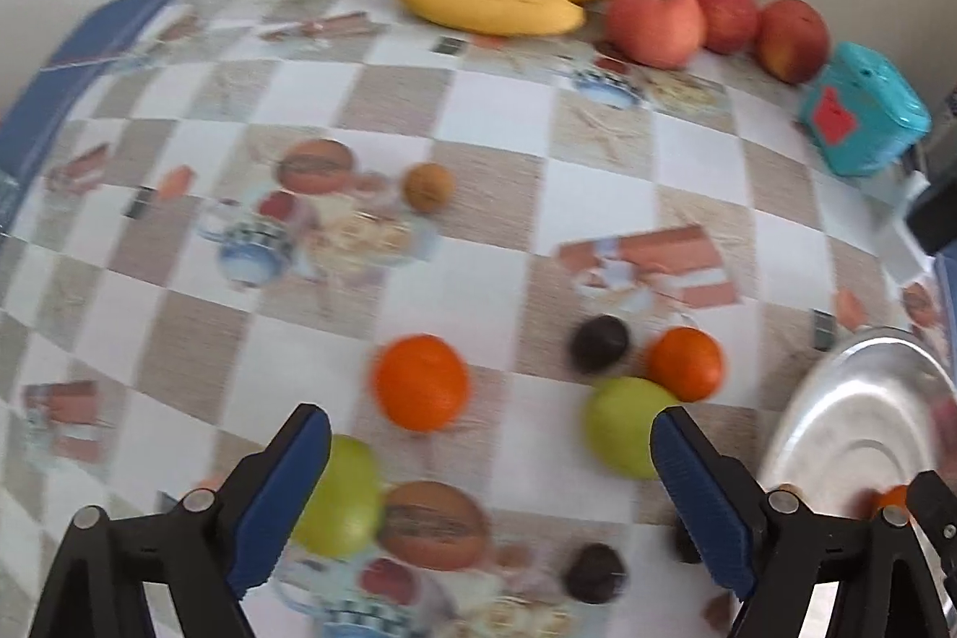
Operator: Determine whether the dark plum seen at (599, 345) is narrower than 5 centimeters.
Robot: yes
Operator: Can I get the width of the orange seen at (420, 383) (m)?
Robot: roughly 0.042 meters
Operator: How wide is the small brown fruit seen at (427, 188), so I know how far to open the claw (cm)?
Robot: roughly 2.7 centimeters
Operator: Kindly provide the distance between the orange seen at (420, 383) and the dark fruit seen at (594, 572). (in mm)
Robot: roughly 105 millimeters
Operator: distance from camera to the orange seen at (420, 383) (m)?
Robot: roughly 0.165 meters
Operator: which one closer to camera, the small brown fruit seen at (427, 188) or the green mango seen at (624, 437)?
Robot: the green mango
